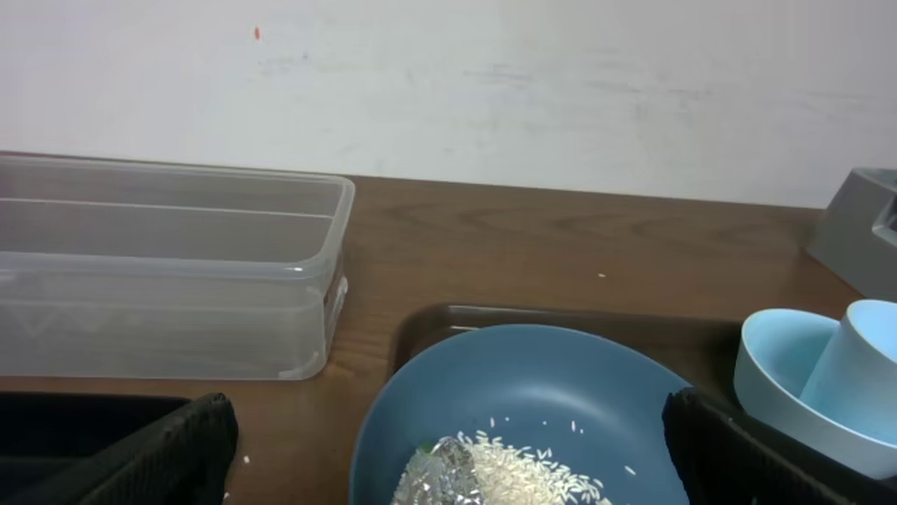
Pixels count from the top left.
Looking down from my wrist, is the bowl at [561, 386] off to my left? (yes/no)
No
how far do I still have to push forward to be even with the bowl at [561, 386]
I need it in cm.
15.8
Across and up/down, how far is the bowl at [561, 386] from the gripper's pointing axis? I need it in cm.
right by 7.2; down by 13.6
